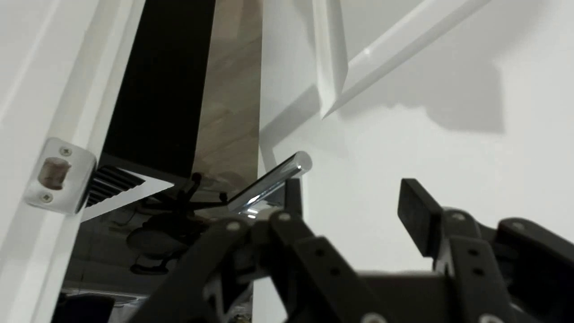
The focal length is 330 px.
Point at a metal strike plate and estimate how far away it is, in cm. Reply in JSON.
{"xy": [64, 168], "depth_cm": 27.1}
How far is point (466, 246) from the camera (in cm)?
9.9
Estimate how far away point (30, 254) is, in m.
0.24
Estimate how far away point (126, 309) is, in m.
3.62
